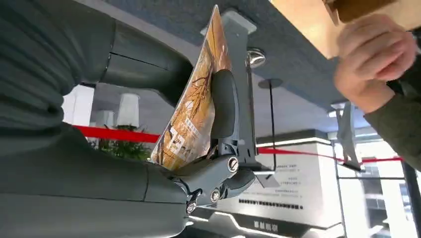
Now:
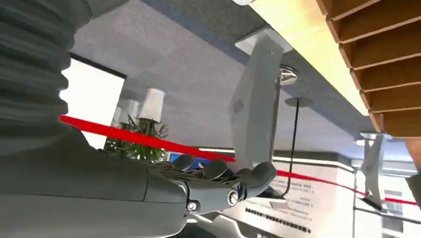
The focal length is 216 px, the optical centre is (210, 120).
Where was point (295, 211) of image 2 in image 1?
[286, 192]
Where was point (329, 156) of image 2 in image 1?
[307, 133]
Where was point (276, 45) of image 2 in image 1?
[240, 27]
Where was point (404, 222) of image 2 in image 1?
[382, 182]
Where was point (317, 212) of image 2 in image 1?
[306, 188]
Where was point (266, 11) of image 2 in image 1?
out of view
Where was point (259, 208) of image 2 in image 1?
[251, 197]
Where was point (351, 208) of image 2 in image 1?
[335, 178]
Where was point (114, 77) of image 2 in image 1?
[84, 88]
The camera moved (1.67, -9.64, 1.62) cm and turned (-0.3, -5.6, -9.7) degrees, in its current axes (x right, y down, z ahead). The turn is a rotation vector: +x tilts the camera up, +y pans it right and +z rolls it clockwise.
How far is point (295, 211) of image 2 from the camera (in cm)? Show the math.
Same point in image 1: (286, 192)
Lens distortion: small
Corrected for the turn = (286, 192) rotated by (0.3, 5.6, 9.7) degrees = (296, 207)
Disparity in y = 207 − 211 = -4 px, too small to triangulate
Depth by eye ≈ 491.1 cm
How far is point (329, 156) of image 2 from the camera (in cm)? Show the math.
Same point in image 1: (307, 133)
Lens distortion: small
Corrected for the turn = (307, 133) rotated by (0.3, 5.6, 9.7) degrees = (330, 151)
Disparity in y = 151 − 156 = -5 px, too small to triangulate
Depth by eye ≈ 474.8 cm
